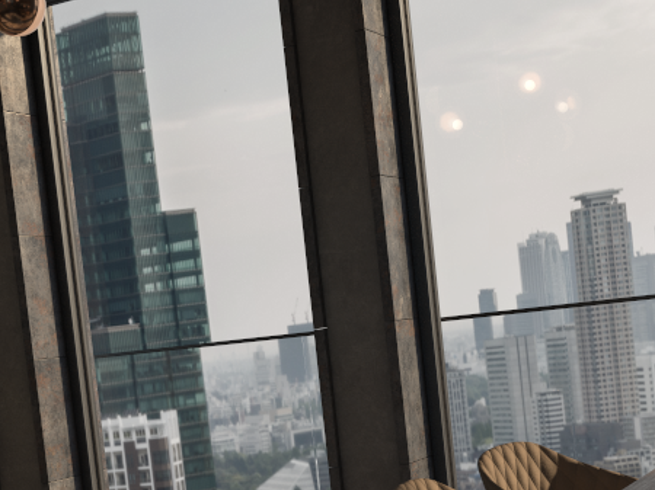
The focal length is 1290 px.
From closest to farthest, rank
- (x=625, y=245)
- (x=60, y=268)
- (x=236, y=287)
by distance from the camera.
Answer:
(x=625, y=245)
(x=236, y=287)
(x=60, y=268)

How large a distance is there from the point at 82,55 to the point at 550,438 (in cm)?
294

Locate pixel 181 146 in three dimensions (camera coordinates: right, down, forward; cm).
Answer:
(-69, -46, 617)

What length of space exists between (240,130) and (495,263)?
4.52ft

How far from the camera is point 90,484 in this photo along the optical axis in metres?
6.35

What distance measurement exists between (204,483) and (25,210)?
1.59 m

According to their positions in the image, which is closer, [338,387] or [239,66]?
[338,387]

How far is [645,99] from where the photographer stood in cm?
521

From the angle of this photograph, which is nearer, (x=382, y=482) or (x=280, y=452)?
(x=382, y=482)

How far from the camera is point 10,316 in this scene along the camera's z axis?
629 cm

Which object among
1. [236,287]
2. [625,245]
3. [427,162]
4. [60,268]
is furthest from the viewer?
[60,268]

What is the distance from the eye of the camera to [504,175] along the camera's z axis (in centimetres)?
546

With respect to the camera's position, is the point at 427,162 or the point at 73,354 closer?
the point at 427,162

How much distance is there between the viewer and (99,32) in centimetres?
638

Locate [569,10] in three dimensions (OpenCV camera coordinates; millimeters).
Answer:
(973, -929, 5357)

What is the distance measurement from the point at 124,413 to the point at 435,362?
1695mm

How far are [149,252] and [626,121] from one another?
2.34 m

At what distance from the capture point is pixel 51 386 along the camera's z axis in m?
6.28

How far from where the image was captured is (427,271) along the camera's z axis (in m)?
5.57

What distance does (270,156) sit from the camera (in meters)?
5.96

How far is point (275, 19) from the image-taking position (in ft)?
19.5

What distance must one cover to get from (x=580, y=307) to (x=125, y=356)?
89.9 inches

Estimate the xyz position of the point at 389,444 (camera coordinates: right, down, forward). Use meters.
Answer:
(0.26, 0.84, 5.38)
